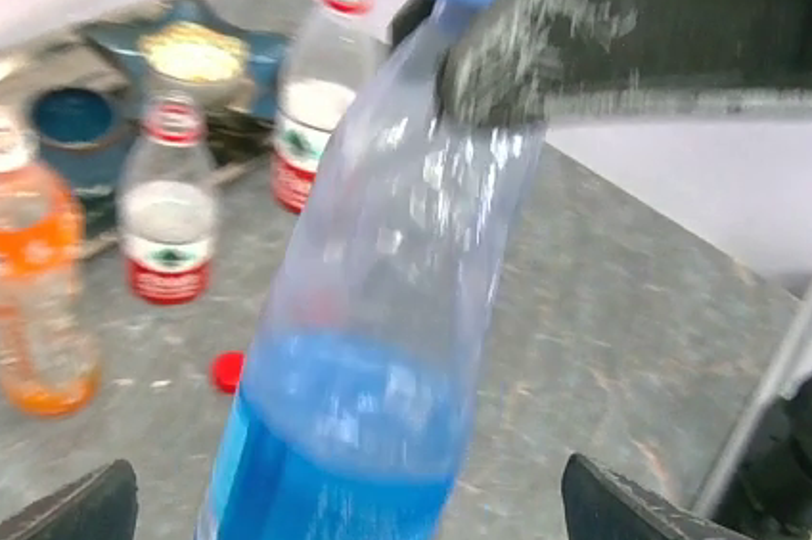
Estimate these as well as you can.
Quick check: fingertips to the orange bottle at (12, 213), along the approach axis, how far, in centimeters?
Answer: ~21.4 cm
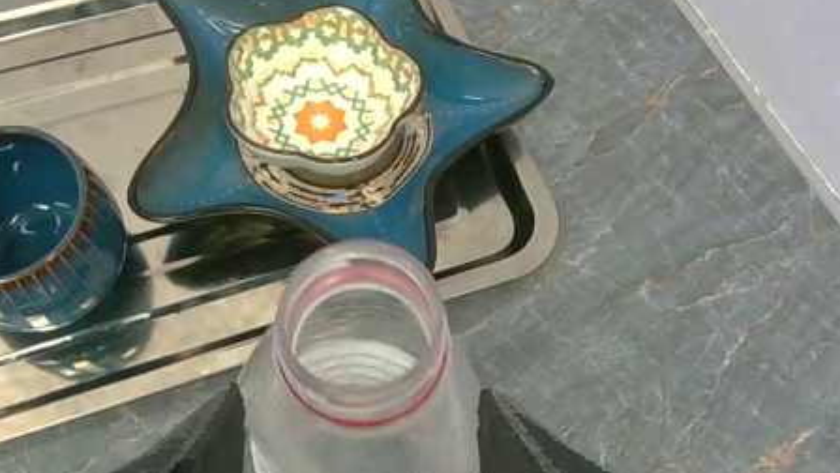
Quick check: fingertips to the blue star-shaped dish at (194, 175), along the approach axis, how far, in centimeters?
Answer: ~20.7 cm
